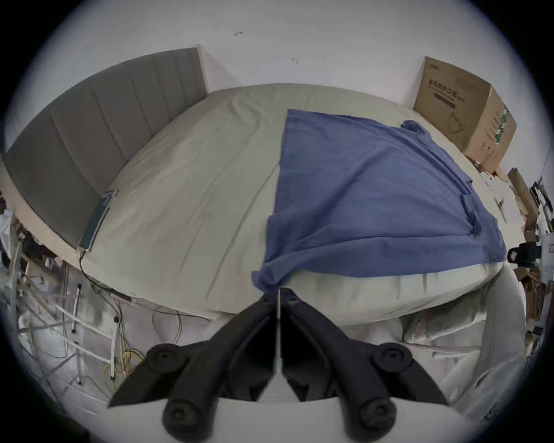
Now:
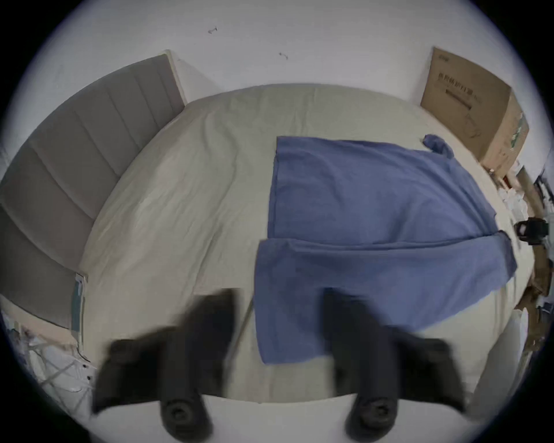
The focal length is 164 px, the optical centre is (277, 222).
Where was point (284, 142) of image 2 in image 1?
[292, 112]
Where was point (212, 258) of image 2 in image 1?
[243, 159]
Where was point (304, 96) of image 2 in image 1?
[310, 91]
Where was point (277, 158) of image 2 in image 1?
[287, 120]
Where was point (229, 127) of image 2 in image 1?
[251, 105]
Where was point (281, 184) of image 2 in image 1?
[290, 131]
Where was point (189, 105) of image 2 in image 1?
[211, 93]
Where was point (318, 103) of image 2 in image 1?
[320, 96]
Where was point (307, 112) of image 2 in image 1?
[311, 100]
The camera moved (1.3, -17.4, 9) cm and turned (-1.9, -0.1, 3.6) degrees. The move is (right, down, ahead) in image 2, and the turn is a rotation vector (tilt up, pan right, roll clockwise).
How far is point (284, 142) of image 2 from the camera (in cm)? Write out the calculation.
Same point in image 1: (292, 112)
Lens distortion: too large to triangulate
Depth ≈ 32.7 cm
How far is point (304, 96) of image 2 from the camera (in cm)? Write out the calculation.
Same point in image 1: (310, 91)
Lens distortion: too large to triangulate
Depth ≈ 50.7 cm
